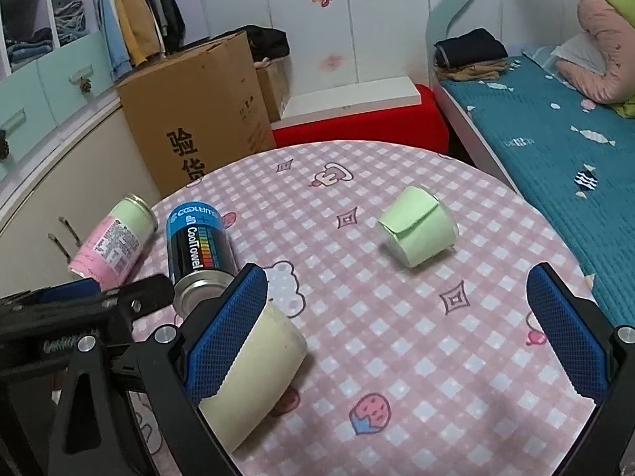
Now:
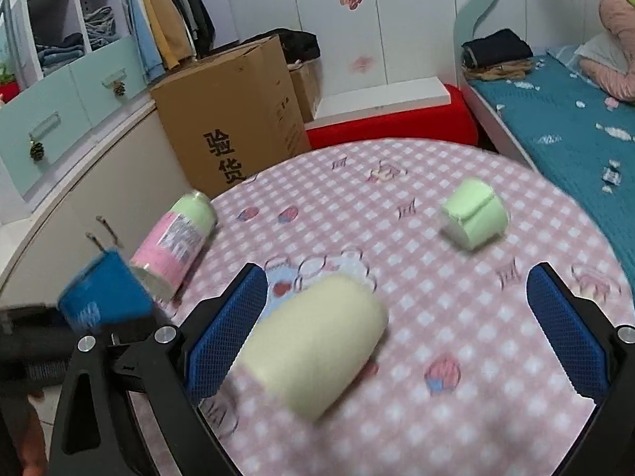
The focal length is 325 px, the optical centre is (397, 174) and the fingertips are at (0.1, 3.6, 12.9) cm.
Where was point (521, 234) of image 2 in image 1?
[474, 250]
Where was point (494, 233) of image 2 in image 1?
[442, 249]
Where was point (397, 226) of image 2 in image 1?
[335, 237]
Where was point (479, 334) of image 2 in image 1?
[415, 368]
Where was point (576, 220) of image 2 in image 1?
[539, 233]
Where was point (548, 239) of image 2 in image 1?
[506, 256]
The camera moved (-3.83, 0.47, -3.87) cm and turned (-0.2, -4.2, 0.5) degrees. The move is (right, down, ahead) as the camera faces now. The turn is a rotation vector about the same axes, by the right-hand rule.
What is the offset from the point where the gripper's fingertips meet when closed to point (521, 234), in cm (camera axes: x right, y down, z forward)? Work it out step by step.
In image 1: (474, 250)
Lens distortion: too large to triangulate
Estimated depth ~ 31.6 cm
Right of the camera ~ 12.9 cm
Down from the camera ~ 6.3 cm
From the fingertips = (right, down, depth) - fingertips = (12.9, 6.3, 31.6) - (0.1, 3.6, 12.9) = (12.8, 2.7, 18.7) cm
Between the fingers? no
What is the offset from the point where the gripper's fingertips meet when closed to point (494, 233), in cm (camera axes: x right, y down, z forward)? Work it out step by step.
In image 1: (442, 249)
Lens distortion: too large to triangulate
Estimated depth ~ 30.2 cm
Right of the camera ~ 9.4 cm
Down from the camera ~ 5.8 cm
From the fingertips = (right, down, depth) - fingertips = (9.4, 5.8, 30.2) - (0.1, 3.6, 12.9) = (9.3, 2.2, 17.3) cm
Between the fingers? no
